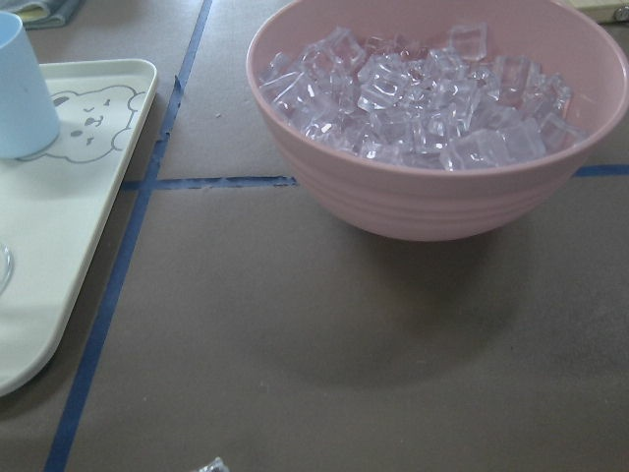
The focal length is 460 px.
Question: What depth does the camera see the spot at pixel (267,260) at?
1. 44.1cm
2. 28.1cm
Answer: 2

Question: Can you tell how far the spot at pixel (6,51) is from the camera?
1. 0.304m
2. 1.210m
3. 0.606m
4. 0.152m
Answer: 1

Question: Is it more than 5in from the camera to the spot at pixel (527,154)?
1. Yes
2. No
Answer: 1

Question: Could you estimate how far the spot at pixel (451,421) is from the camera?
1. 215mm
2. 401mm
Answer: 1

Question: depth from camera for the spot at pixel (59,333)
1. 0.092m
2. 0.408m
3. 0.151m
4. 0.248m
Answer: 4

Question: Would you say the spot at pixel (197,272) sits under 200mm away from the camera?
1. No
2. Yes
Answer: 1

